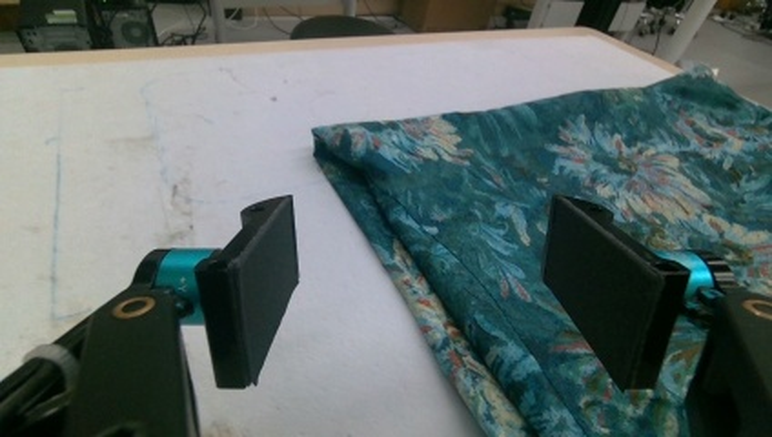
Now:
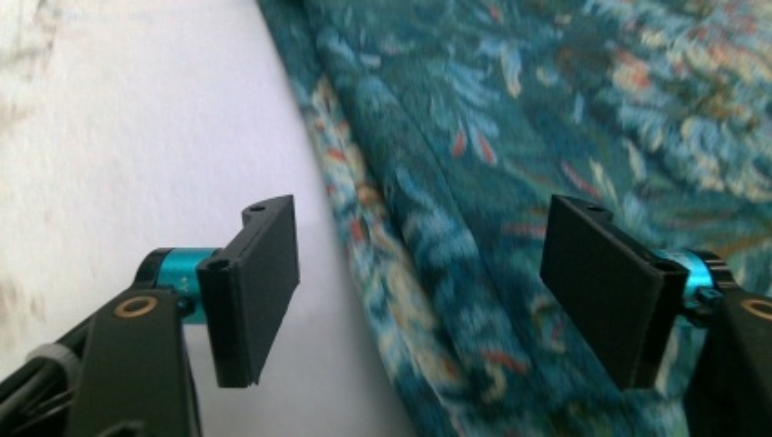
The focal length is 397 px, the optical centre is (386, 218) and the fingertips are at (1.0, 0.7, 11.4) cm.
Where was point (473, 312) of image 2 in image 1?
[551, 412]
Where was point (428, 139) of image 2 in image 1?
[487, 288]
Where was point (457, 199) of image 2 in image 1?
[517, 331]
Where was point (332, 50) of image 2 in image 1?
[404, 224]
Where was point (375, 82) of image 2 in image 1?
[441, 248]
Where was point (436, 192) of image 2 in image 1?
[504, 328]
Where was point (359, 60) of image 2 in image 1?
[424, 231]
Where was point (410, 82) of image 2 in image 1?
[462, 244]
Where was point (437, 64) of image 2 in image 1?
[474, 227]
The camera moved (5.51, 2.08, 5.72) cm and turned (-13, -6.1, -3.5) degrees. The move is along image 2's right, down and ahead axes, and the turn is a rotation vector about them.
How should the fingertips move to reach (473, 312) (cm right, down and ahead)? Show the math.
In image 1: (551, 412)
Lens distortion: small
Corrected for the turn = (551, 412) rotated by (13, 6.1, 3.5) degrees = (577, 327)
Parallax in x = 577 - 473 = 104 px
Pixels from centre = 577 - 386 = 191 px
Depth = (focal length · move right - pixels from centre · move ahead) / parallax = (397 · 5.51 - 191 · 5.72) / 104 = (2187.47 - 1092.52) / 104 = 1094.95 / 104 = 10.5 cm
Right of the camera = (x - centre x) · depth / focal length = (473 - 386) · 10.5 / 397 = 2.3 cm
Down from the camera = (y - centre y) · depth / focal length = (312 - 218) · 10.5 / 397 = 2.5 cm
From the fingertips = (right, down, depth) - fingertips = (2.3, 2.5, 10.5) - (1.0, 0.7, 11.4) = (1.3, 1.8, -0.9) cm
Between the fingers? maybe
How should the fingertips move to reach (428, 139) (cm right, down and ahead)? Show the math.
In image 1: (487, 288)
Lens distortion: small
Corrected for the turn = (487, 288) rotated by (13, 6.1, 3.5) degrees = (530, 205)
Parallax in x = 530 - 428 = 102 px
Pixels from centre = 530 - 386 = 144 px
Depth = (focal length · move right - pixels from centre · move ahead) / parallax = (397 · 5.51 - 144 · 5.72) / 102 = (2187.47 - 823.68) / 102 = 1363.79 / 102 = 13.4 cm
Right of the camera = (x - centre x) · depth / focal length = (428 - 386) · 13.4 / 397 = 1.4 cm
Down from the camera = (y - centre y) · depth / focal length = (139 - 218) · 13.4 / 397 = -2.7 cm
From the fingertips = (right, down, depth) - fingertips = (1.4, -2.7, 13.4) - (1.0, 0.7, 11.4) = (0.4, -3.4, 2.0) cm
Between the fingers? no
